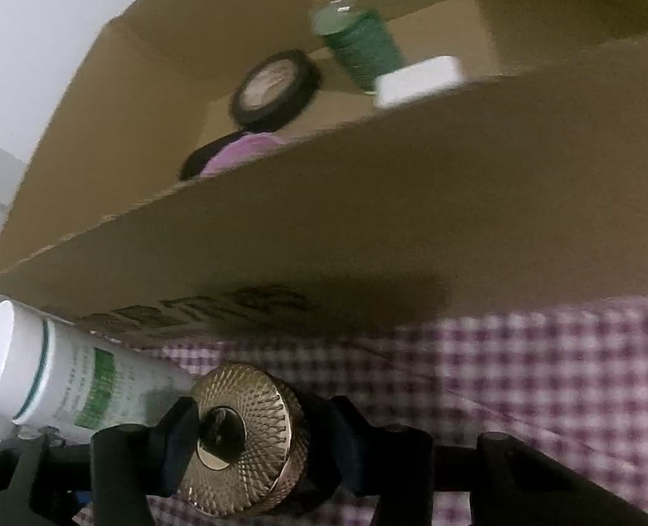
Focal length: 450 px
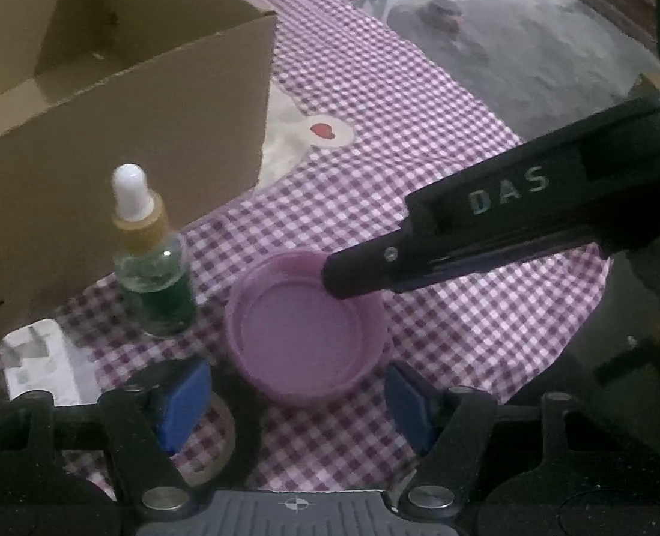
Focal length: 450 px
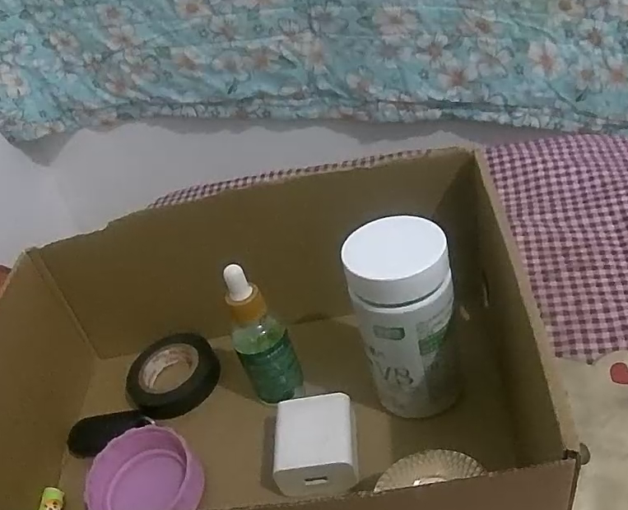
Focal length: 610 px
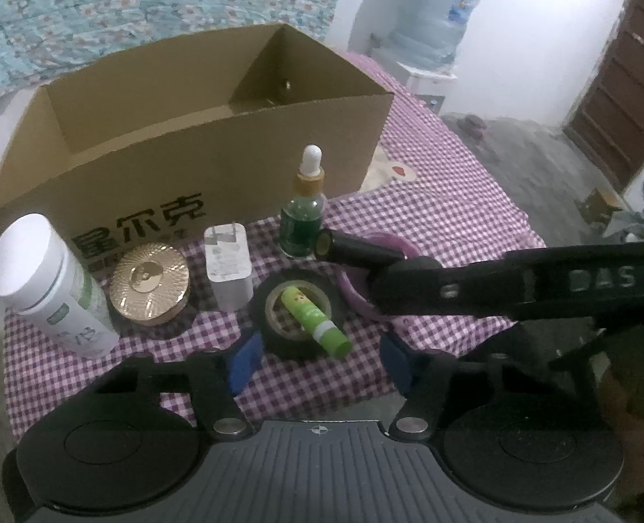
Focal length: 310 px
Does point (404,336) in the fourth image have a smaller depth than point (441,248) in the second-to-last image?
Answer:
yes
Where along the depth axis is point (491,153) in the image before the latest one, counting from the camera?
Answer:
53.6 centimeters
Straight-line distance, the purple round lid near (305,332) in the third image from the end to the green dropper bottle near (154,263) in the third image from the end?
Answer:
6.9 centimeters
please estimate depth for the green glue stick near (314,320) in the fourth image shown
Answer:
19.0 centimeters
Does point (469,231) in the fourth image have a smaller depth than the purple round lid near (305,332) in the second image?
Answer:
no
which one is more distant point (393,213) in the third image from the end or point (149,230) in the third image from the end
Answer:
point (393,213) in the third image from the end
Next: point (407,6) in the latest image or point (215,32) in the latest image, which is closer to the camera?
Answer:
point (215,32) in the latest image
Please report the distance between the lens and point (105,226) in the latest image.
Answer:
17.1 centimeters
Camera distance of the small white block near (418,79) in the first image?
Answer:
19.2 centimeters
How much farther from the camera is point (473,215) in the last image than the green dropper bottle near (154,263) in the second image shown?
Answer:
15.6 centimeters
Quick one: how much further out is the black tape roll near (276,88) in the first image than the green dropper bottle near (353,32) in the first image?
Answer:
7.5 centimeters
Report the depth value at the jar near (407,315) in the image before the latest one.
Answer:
28.1 centimeters
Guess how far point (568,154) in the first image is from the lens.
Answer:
9.0 centimeters
